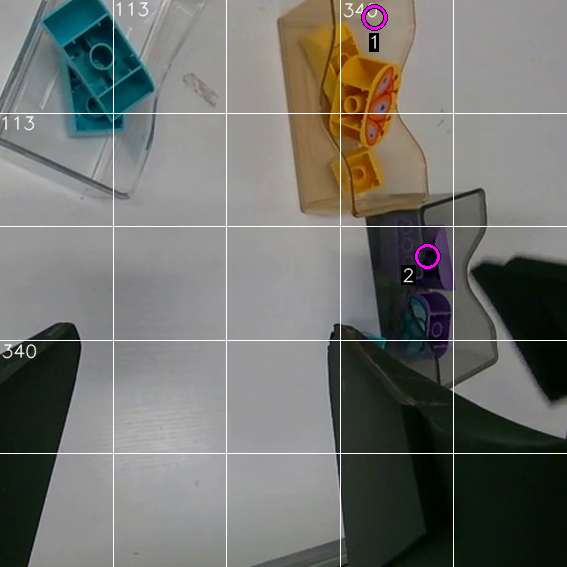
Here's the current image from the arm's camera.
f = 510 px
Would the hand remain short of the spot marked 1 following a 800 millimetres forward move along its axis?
no
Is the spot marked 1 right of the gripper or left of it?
Confirmed: right.
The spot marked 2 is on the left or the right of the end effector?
Right, that's it.
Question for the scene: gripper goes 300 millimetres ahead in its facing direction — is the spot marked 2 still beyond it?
no
